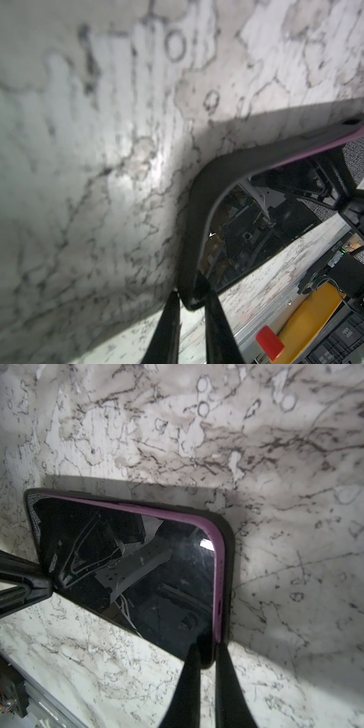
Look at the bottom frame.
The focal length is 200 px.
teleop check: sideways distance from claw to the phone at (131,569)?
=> left by 4.0 centimeters
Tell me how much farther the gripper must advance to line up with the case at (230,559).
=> around 1.4 centimeters
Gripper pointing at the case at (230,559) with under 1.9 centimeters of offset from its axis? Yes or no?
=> no
